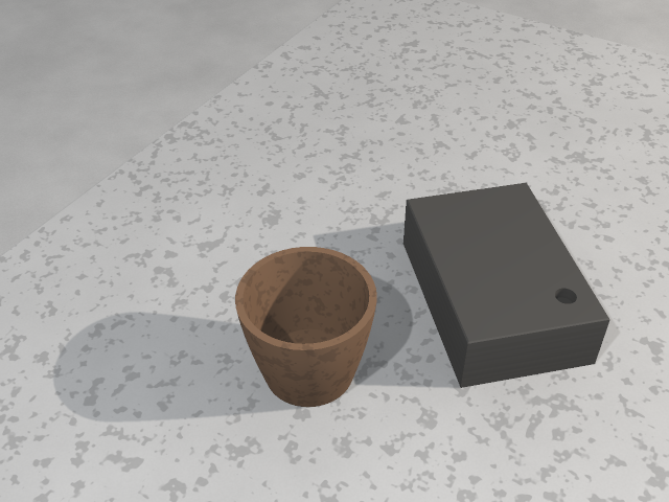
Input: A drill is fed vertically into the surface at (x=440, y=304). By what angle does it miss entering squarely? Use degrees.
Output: ~90 deg
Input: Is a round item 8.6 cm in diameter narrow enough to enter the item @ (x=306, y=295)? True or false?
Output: false
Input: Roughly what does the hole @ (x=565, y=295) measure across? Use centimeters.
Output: ~0.8 cm
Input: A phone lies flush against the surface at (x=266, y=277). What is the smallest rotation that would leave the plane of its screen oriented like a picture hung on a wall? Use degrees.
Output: ~7 deg
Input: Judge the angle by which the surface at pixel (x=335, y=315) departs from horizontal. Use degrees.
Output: ~78 deg
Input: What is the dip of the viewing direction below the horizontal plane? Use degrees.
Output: ~43 deg
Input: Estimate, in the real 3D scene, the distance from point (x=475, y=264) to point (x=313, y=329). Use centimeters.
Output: ~6.5 cm
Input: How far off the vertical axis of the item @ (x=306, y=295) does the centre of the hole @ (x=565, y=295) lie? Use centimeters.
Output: ~9.2 cm
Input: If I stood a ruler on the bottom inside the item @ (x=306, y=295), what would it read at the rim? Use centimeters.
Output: ~3.4 cm
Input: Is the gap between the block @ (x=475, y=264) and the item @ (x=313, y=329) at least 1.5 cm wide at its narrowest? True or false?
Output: true
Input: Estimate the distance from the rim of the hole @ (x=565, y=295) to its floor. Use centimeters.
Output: ~0.5 cm
